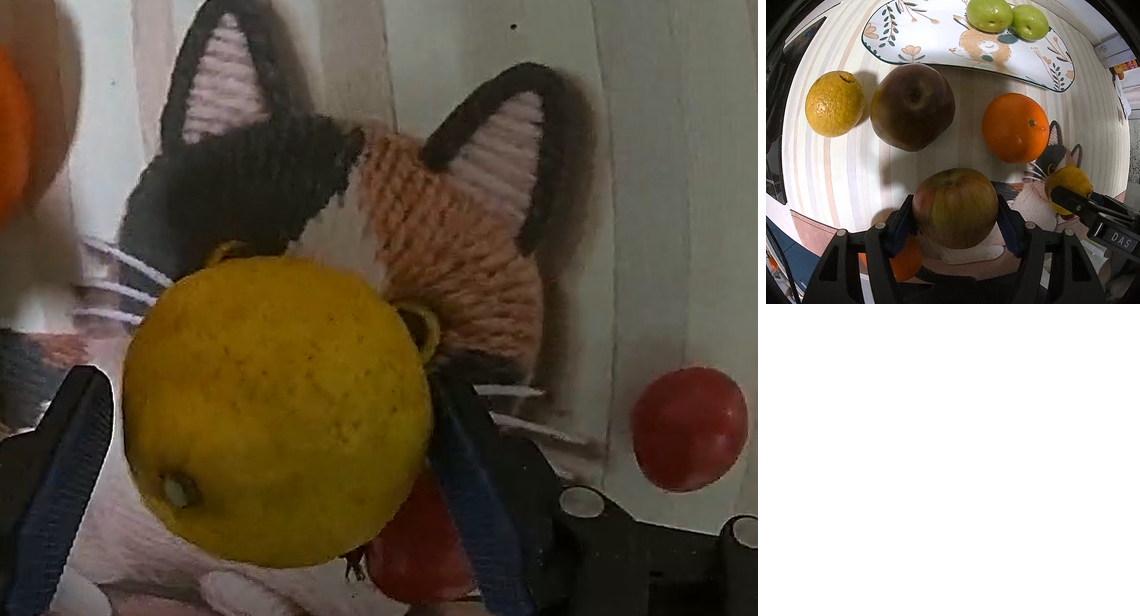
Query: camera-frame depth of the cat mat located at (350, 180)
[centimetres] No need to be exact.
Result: roughly 13 cm
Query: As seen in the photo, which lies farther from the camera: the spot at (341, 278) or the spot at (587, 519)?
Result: the spot at (341, 278)
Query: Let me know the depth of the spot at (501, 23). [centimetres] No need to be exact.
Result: roughly 12 cm
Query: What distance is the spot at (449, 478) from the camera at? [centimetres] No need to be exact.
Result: roughly 10 cm
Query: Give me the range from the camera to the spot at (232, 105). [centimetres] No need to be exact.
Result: roughly 13 cm
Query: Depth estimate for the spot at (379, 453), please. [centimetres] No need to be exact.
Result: roughly 10 cm
